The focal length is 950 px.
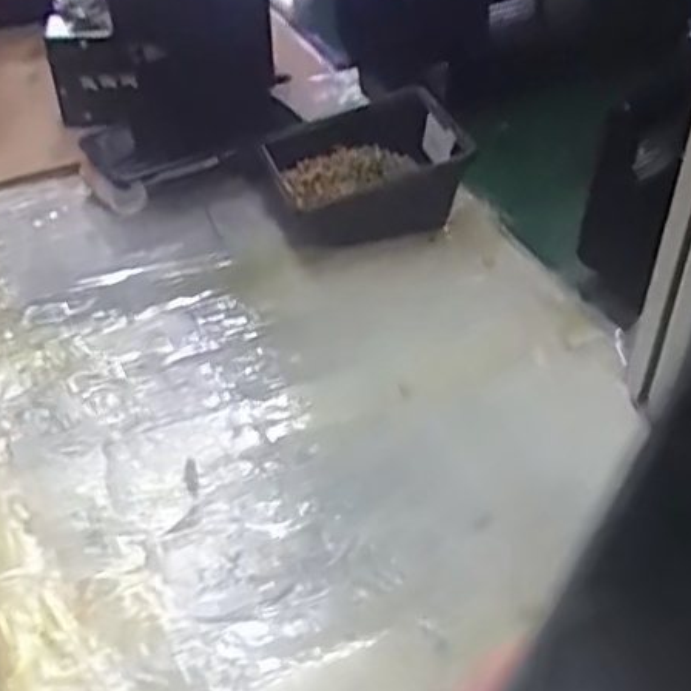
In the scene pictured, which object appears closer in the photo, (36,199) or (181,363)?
(181,363)

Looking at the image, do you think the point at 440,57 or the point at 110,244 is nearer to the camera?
the point at 110,244

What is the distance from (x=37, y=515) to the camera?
1.689 ft

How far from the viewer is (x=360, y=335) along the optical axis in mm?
639

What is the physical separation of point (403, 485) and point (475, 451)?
1.86 inches

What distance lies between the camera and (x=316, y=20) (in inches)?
47.40

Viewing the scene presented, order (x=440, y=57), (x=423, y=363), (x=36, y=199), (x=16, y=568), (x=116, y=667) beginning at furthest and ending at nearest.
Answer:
(x=440, y=57) → (x=36, y=199) → (x=423, y=363) → (x=16, y=568) → (x=116, y=667)

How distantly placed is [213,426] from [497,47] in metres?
0.510

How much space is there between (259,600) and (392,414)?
0.152 metres

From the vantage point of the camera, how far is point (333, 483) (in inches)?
20.77

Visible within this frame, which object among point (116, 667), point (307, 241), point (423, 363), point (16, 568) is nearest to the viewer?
point (116, 667)

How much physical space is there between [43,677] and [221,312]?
0.283 meters

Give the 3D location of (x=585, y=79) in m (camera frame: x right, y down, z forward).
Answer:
(0.231, -0.254, 0.935)

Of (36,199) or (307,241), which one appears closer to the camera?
(307,241)

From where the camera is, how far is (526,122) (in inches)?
37.10

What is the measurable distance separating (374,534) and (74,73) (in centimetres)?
50.4

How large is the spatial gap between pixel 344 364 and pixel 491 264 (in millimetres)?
144

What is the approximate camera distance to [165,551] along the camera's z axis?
19.51 inches

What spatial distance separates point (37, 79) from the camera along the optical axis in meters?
0.896

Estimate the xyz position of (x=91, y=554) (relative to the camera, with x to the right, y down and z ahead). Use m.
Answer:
(-0.132, 0.109, 0.495)

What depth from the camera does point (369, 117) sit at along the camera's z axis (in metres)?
0.751

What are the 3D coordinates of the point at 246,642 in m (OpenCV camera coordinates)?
(-0.048, 0.142, 0.447)

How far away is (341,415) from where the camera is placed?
57.0 centimetres
